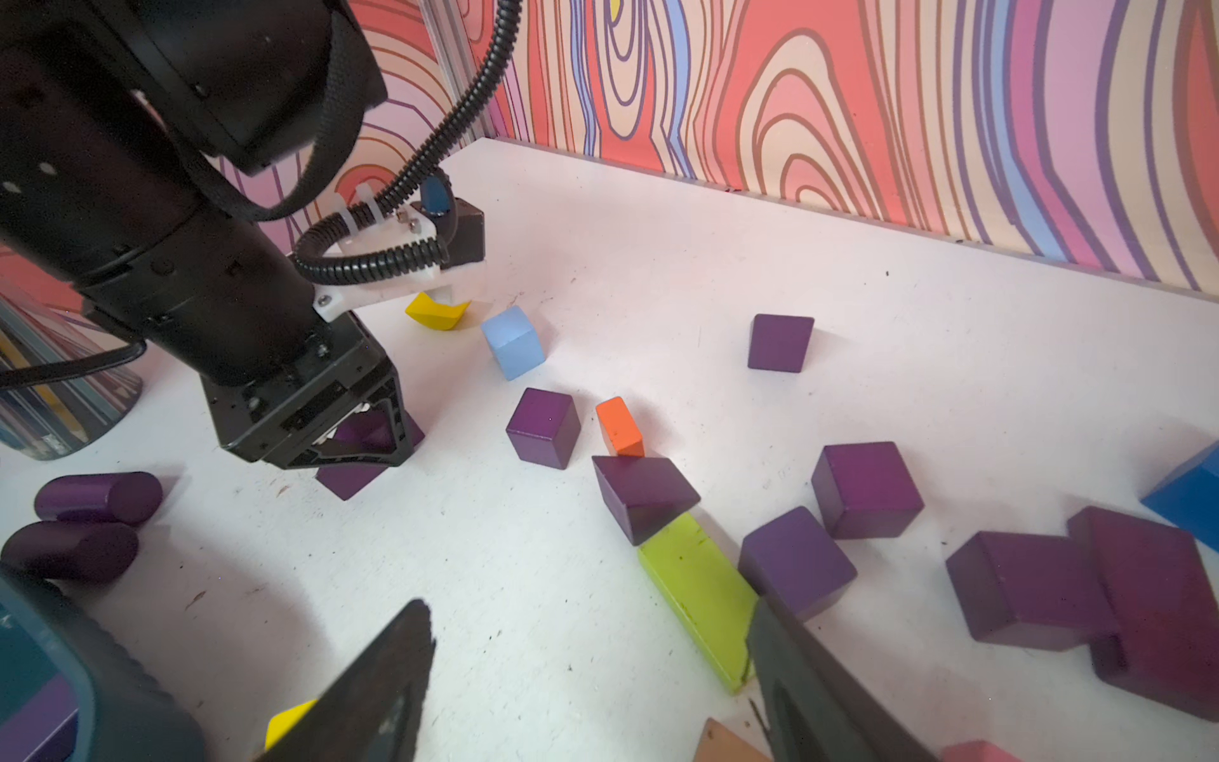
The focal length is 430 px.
Starting at the camera, which would the arm touch after the longer straight move, the blue cube at (510, 331) or the lime-green block at (708, 594)? Answer: The blue cube.
Shove the blue cube at (510, 331) toward the purple cube at (793, 564): does it go right or left in this picture? Answer: Right.
If someone wrongly assumed the blue cube at (510, 331) and the lime-green block at (708, 594) were equally far from the camera, would they overestimate or underestimate how big the blue cube at (510, 331) is compared with the lime-green block at (708, 594)? Answer: Underestimate.
If someone named the wrong side of the lime-green block at (708, 594) for the blue cube at (510, 331) from the camera's view, which side would a correction say: left or right? Answer: Left.
Cropping away the lower part of the picture bit by bit, which of the purple cube at (793, 564) or the blue cube at (510, 331) is the last to remain? Answer: The blue cube.
